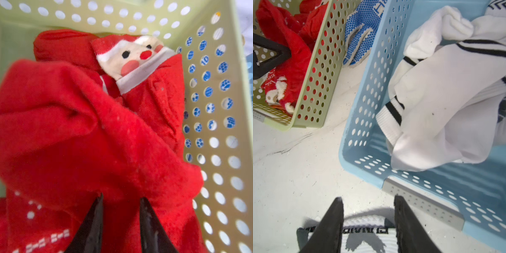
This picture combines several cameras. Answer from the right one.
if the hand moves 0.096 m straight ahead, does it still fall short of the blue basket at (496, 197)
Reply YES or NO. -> NO
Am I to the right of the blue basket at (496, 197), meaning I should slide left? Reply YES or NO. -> NO
